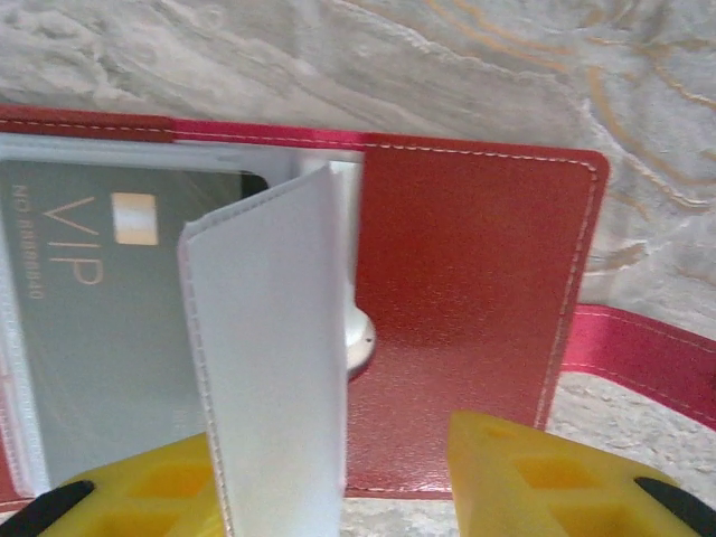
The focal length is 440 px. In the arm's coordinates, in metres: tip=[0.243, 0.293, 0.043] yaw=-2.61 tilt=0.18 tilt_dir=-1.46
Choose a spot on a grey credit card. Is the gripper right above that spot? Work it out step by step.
Grey credit card: pixel (102, 291)
Going straight down, the gripper lands at: (356, 376)
Gap right in the image ≈ -0.057 m
Gap up in the image ≈ 0.030 m
Image right, in the arm's axes = (cos(yaw), sin(yaw)) = (cos(-2.61), sin(-2.61)) = (-0.862, -0.507)
Image up, in the arm's axes = (-sin(yaw), cos(yaw)) = (0.507, -0.862)
Move = gap right × image right + gap up × image up = -0.057 × (-0.862, -0.507) + 0.030 × (0.507, -0.862) = (0.064, 0.003) m
New position = tip + move = (0.243, 0.293) + (0.064, 0.003) = (0.307, 0.296) m
Distance to move = √(0.064² + 0.003²) = 0.064 m
Lined up (within 0.02 m)? 0.064 ≥ 0.02, so no
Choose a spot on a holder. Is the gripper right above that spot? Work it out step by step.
Holder: pixel (470, 303)
Going straight down, the gripper lands at: (356, 376)
Gap right in the image ≈ 0.030 m
Gap up in the image ≈ 0.018 m
Image right, in the arm's axes = (cos(yaw), sin(yaw)) = (cos(-2.61), sin(-2.61)) = (-0.862, -0.507)
Image up, in the arm's axes = (-sin(yaw), cos(yaw)) = (0.507, -0.862)
Move = gap right × image right + gap up × image up = 0.030 × (-0.862, -0.507) + 0.018 × (0.507, -0.862) = (-0.017, -0.031) m
New position = tip + move = (0.243, 0.293) + (-0.017, -0.031) = (0.226, 0.262) m
Distance to move = √((-0.017)² + (-0.031)²) = 0.035 m
Lined up (within 0.02 m)? 0.035 ≥ 0.02, so no
